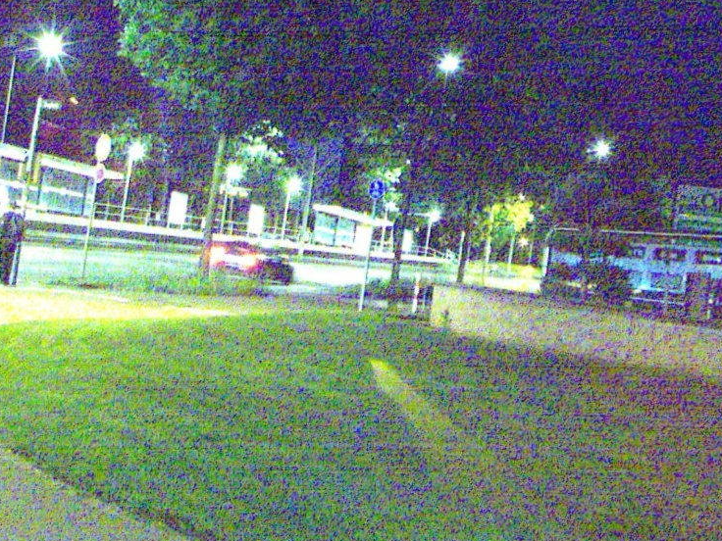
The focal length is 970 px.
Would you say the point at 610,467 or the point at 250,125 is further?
the point at 250,125

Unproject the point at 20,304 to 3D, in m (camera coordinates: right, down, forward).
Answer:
(-5.23, 0.52, 14.29)

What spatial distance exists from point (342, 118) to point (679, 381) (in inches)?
754

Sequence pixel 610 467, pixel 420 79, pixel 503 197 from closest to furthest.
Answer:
pixel 610 467
pixel 420 79
pixel 503 197

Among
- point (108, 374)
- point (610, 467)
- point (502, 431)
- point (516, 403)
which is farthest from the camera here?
point (108, 374)

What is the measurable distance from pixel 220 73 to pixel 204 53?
74 cm

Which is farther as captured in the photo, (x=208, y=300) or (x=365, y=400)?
(x=208, y=300)

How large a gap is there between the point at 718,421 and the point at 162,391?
357 centimetres

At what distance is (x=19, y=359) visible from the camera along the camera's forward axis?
8.08m

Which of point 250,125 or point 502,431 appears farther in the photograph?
point 250,125

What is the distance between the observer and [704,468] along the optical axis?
231 inches

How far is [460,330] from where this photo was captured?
8.88 m

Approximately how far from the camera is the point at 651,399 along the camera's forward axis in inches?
269

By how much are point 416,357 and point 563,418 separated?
4.55 feet

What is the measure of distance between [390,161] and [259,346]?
101 ft

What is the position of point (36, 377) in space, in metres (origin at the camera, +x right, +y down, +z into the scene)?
(-2.50, 0.81, 7.20)

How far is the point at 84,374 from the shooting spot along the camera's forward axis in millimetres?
7275

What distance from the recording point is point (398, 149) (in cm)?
3825

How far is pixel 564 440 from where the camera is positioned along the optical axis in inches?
241

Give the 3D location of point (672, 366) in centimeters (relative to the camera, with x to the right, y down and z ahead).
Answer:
(237, 71, 815)

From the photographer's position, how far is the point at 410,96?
34962 millimetres

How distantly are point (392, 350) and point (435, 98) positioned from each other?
1108 inches

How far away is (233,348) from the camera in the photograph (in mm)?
7951
